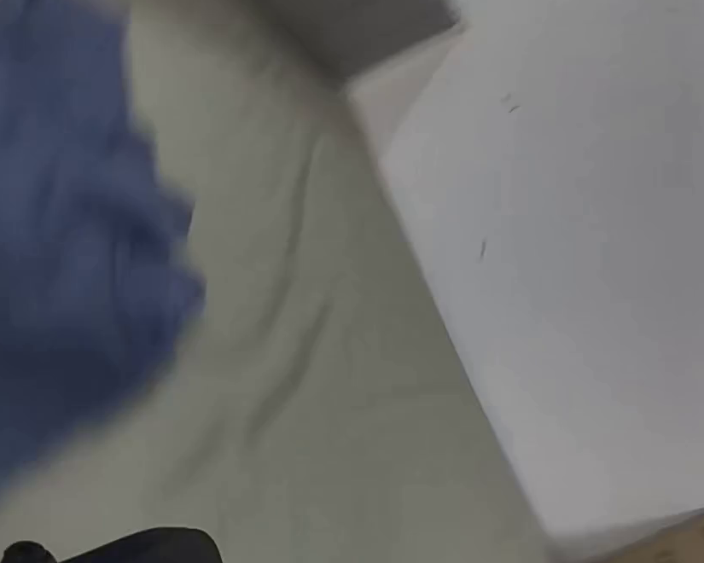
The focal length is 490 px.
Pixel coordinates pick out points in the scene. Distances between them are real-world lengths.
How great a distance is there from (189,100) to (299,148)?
0.976ft

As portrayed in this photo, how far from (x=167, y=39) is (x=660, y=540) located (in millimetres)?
1521

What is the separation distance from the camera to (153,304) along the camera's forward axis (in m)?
0.409

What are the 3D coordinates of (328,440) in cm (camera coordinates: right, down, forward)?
(-3.3, 18.0, 54.3)

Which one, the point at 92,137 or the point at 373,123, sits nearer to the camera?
the point at 92,137

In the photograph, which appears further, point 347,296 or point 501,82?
point 501,82

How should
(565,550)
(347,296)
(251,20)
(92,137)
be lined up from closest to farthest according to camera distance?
(92,137) < (347,296) < (251,20) < (565,550)

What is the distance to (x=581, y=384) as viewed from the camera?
1129mm

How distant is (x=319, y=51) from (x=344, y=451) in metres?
0.942

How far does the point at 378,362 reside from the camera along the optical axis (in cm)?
76.6

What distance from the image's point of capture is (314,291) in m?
0.685

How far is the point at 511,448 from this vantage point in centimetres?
120.2

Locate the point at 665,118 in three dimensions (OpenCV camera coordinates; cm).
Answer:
(78.7, -44.5, 103.3)

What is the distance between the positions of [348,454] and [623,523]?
100.2cm

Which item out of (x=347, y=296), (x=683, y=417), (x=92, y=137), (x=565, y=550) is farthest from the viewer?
(x=565, y=550)

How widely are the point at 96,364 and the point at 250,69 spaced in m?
0.604

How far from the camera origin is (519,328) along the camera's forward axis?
1.195 metres

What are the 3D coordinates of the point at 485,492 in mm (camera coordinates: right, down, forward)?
(251, 429, 891)

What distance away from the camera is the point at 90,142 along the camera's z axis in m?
0.394

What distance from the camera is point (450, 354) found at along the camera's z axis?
3.791 ft

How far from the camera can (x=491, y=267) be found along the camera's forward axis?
1.223m

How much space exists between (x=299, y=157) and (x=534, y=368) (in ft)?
2.603

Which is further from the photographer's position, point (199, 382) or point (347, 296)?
point (347, 296)
